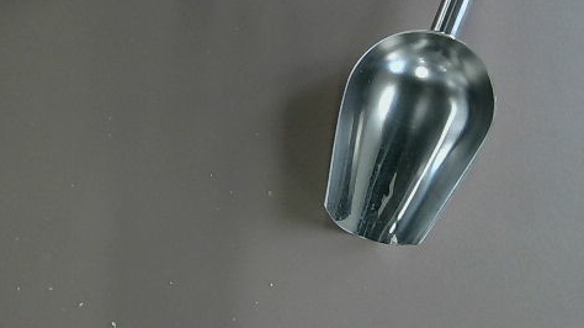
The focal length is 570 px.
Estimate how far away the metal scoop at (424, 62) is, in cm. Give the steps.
Physical size ≈ 7.9 cm
Endpoints: (381, 41), (493, 97)
Size in pixels = √((493 - 381)² + (97 - 41)²) = 125 px
Depth = focal length × physical size / size in pixels = 570 × 7.9 / 125 = 36.0 cm
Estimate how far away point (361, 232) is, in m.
0.39
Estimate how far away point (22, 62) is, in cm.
40.8
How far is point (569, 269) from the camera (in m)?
0.39
